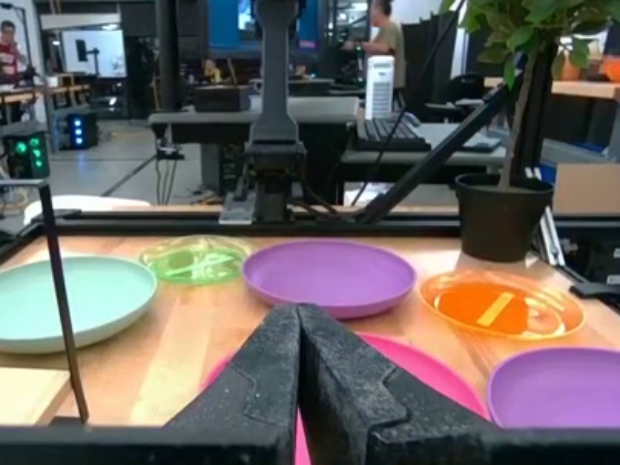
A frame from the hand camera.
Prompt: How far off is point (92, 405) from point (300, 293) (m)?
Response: ~0.260 m

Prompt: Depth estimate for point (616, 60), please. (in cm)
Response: ~248.3 cm

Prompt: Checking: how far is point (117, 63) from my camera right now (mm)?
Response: ~5219 mm

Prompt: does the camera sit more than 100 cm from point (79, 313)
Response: Nope

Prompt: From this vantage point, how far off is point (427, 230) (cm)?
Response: ~78.5 cm

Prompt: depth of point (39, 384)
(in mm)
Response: ~303 mm

